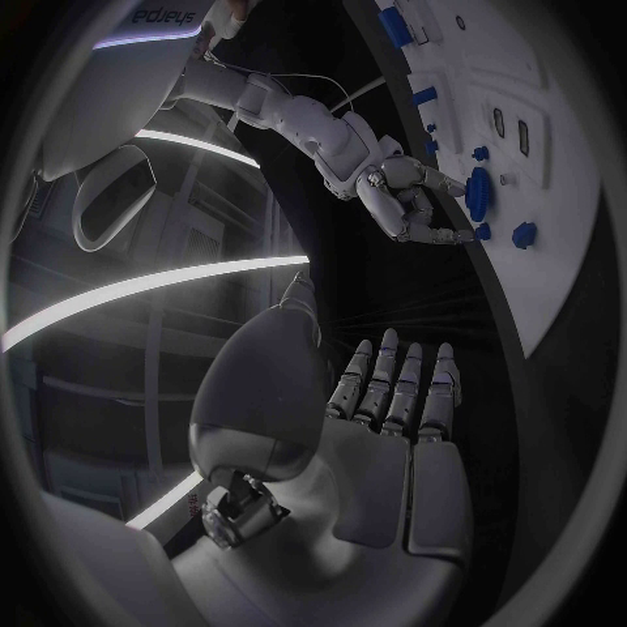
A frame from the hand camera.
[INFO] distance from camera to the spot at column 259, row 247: 2.8 m
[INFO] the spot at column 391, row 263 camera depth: 1.1 m
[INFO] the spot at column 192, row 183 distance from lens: 1.9 m
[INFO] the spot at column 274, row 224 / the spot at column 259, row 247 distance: 0.6 m
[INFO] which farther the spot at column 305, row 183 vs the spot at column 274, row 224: The spot at column 274, row 224
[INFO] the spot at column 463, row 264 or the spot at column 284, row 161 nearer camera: The spot at column 463, row 264
